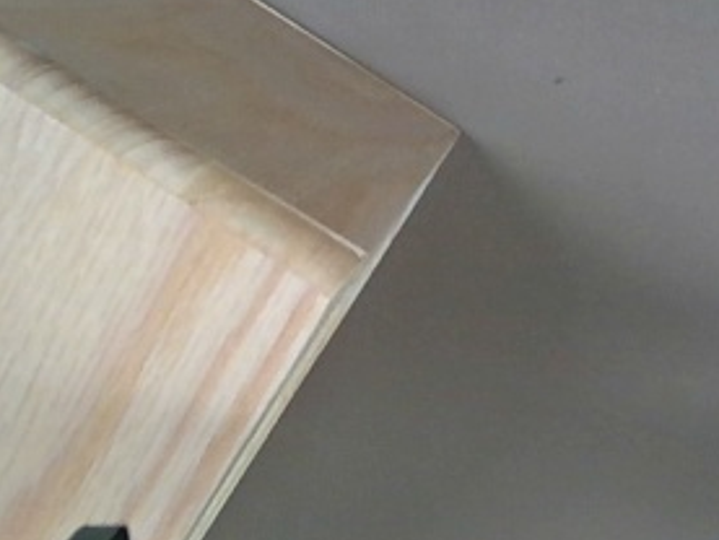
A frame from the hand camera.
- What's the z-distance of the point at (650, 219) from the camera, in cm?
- Around 47.1 centimetres.
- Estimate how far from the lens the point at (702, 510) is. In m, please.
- Around 0.515 metres.
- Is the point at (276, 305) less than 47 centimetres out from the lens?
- Yes.
